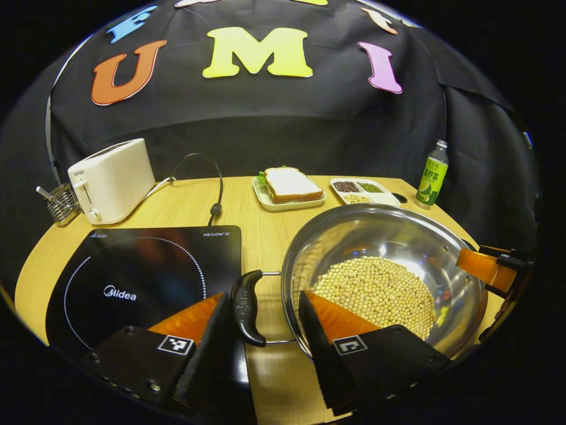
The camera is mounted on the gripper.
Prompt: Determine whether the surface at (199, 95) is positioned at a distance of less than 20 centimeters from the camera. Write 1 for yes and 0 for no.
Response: 0

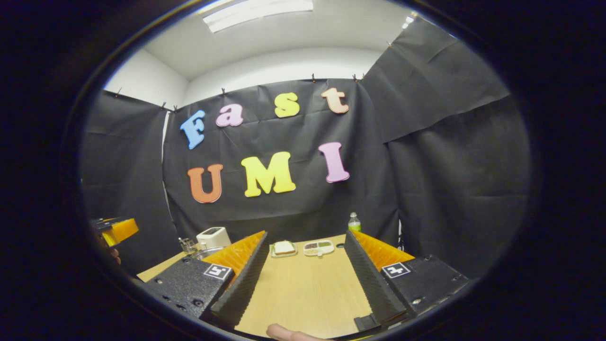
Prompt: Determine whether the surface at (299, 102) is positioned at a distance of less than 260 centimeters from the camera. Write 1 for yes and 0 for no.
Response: 1

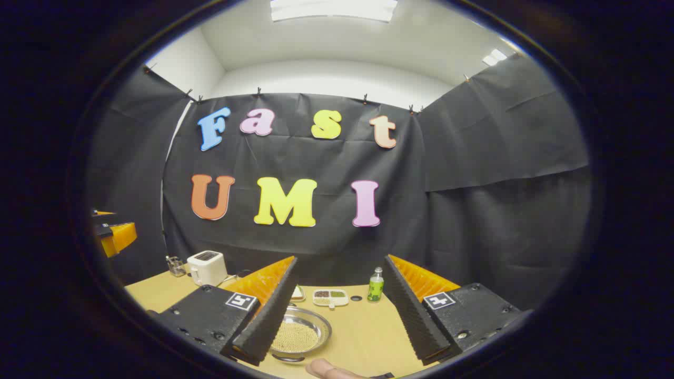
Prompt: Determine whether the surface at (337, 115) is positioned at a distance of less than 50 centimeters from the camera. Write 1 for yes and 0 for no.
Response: 0

